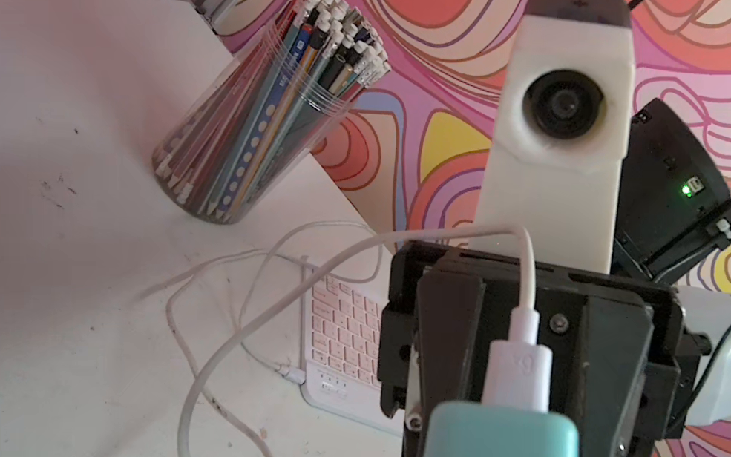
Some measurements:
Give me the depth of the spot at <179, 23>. roughly 60 centimeters
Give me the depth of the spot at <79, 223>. roughly 36 centimeters
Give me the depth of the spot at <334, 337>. roughly 46 centimeters
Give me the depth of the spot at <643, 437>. roughly 17 centimeters
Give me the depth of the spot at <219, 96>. roughly 41 centimeters
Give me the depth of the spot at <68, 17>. roughly 48 centimeters
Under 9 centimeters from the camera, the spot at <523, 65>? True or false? false
